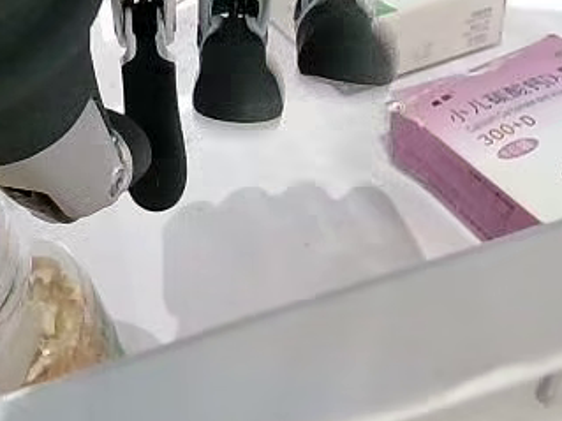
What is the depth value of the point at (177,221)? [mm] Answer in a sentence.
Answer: The point at (177,221) sits about 227 mm away.
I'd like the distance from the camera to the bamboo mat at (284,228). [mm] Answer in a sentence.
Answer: I can't spot any bamboo mat.
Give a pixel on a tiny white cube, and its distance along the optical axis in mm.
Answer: The camera can't see the tiny white cube from here.
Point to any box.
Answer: (554,132)
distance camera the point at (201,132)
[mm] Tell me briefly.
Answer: Close to 261 mm.
